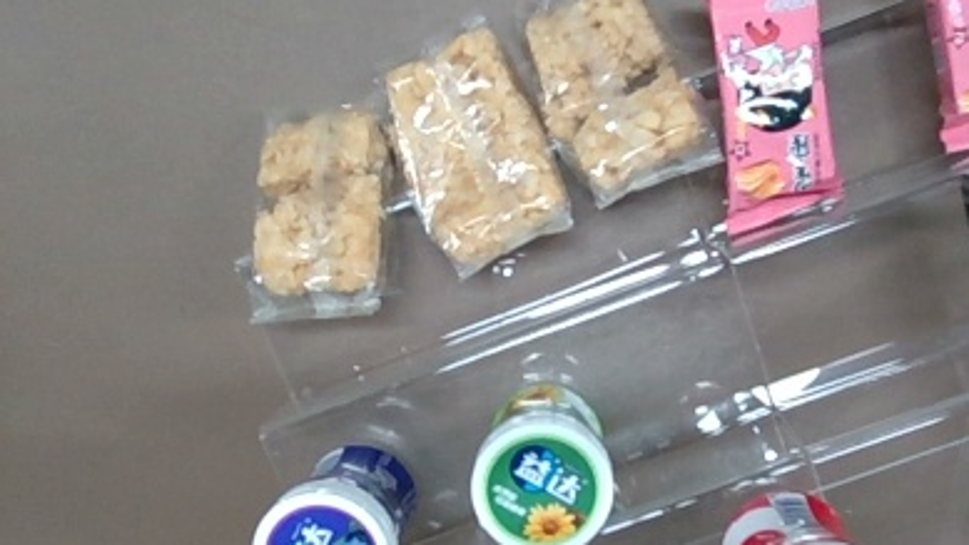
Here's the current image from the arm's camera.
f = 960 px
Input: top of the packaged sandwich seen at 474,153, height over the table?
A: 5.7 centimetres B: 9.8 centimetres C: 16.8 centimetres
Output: A
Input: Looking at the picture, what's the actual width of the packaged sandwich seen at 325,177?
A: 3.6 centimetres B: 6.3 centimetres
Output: B
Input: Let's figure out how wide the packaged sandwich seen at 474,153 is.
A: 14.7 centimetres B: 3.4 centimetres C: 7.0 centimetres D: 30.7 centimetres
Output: C
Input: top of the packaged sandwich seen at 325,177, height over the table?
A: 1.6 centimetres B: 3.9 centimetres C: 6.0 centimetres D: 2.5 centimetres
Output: C
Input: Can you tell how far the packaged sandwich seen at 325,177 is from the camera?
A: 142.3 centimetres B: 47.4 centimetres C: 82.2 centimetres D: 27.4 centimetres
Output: B
